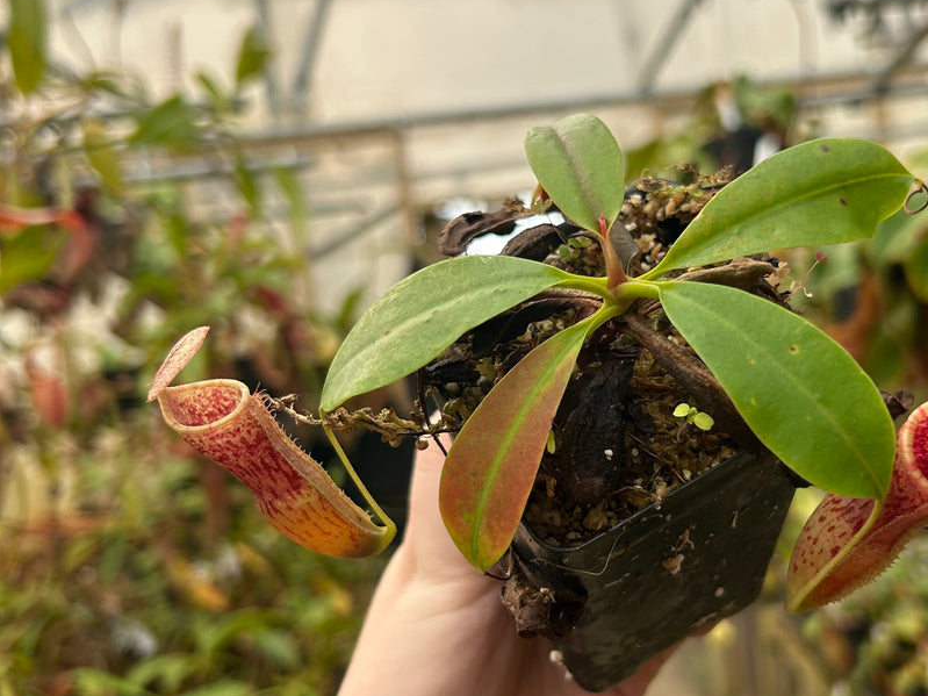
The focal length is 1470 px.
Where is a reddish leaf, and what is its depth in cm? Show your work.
Position in the image: (504, 449)
Opposite edges: (460, 549), (581, 321)
Apparent size = sqrt((581 - 460)**2 + (549 - 321)**2) = 258 px
Physical size ~ 5.8 cm
Depth = focal length * physical size / apparent size = 1470 * 5.8 / 258 = 33.0 cm
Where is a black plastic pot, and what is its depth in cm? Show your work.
Position in the image: (653, 572)
Opposite edges: (527, 632), (799, 483)
Apparent size = sqrt((799 - 527)**2 + (632 - 483)**2) = 310 px
Physical size ~ 7.8 cm
Depth = focal length * physical size / apparent size = 1470 * 7.8 / 310 = 37.0 cm
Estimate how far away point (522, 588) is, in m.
0.359
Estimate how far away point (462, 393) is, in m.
0.370
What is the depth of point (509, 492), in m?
0.327
